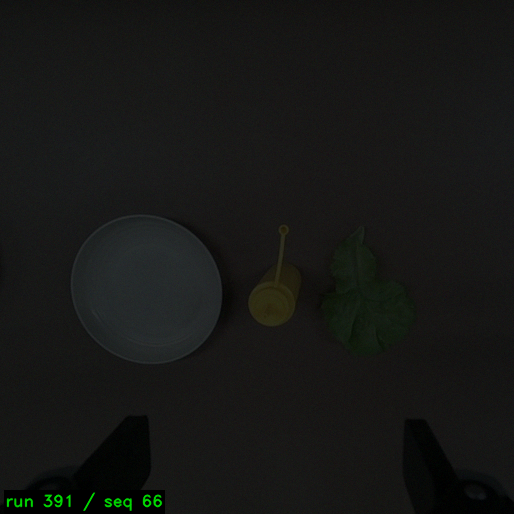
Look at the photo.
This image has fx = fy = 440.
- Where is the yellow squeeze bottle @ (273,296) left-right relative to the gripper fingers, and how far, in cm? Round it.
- left: 2 centimeters
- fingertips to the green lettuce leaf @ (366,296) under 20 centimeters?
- no
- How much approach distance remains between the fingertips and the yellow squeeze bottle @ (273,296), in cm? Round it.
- 27 centimeters
